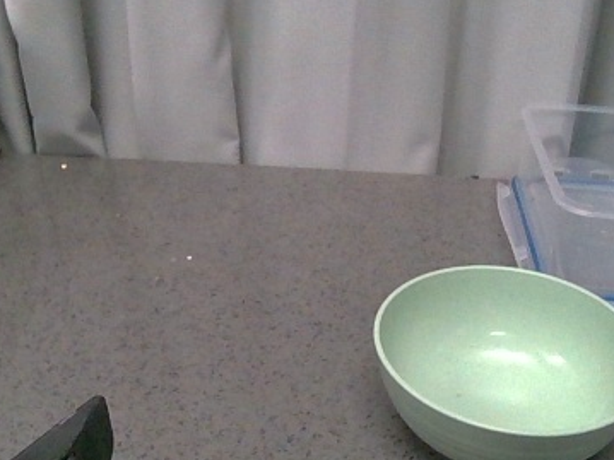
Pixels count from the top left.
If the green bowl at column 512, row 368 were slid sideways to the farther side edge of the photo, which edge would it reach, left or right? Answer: left
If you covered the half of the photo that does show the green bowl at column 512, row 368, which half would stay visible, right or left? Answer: left
